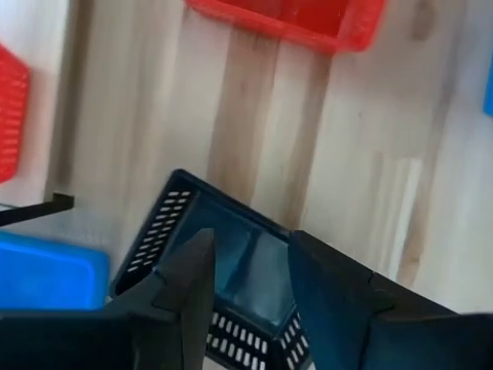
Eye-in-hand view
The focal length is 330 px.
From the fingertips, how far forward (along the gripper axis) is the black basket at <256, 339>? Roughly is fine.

Looking down the gripper's axis, the fingertips are behind the black basket at <256, 339> by 0.13 m.

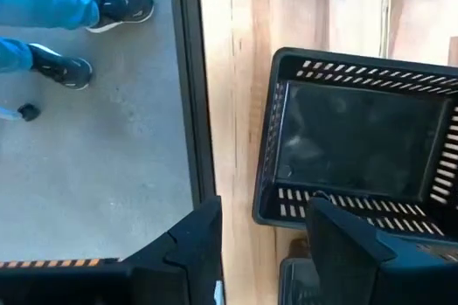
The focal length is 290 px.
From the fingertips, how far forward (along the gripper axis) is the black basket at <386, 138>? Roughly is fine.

Looking down the gripper's axis, the fingertips are behind the black basket at <386, 138> by 0.12 m.

